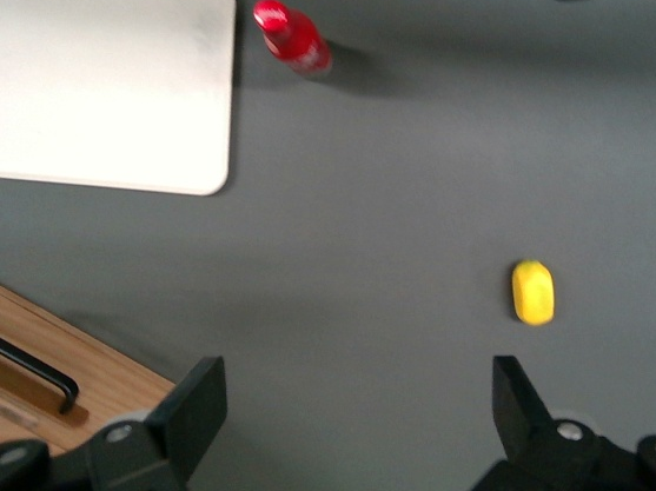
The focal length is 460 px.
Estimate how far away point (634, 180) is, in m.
0.578
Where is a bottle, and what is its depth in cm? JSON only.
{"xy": [295, 40], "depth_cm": 41.9}
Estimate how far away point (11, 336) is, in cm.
52.7
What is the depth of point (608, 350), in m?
0.607
